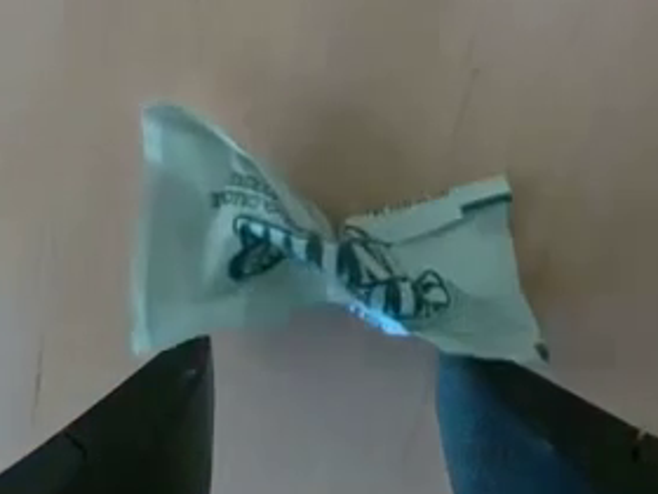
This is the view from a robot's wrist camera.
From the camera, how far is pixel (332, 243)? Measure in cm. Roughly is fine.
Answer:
About 10 centimeters
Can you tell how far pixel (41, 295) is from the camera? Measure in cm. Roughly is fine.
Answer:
About 11 centimeters
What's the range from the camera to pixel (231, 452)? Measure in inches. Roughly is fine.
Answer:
About 5 inches
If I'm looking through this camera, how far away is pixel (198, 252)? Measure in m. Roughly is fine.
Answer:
About 0.10 meters
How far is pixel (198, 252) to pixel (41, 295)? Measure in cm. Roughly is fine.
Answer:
About 3 centimeters
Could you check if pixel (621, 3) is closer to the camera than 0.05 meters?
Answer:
No
